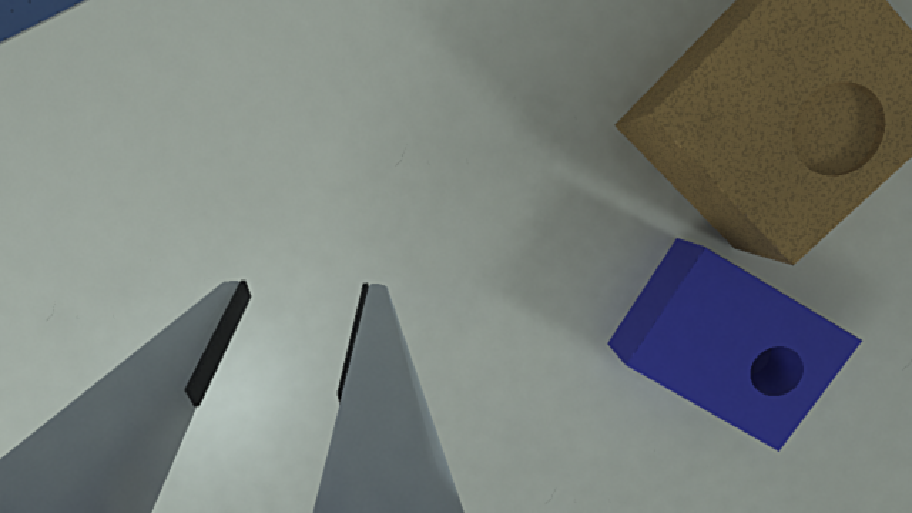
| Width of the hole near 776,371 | 21mm |
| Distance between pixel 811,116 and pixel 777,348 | 97mm |
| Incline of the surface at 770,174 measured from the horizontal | 0° |
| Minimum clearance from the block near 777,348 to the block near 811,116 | 8mm |
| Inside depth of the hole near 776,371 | 21mm |
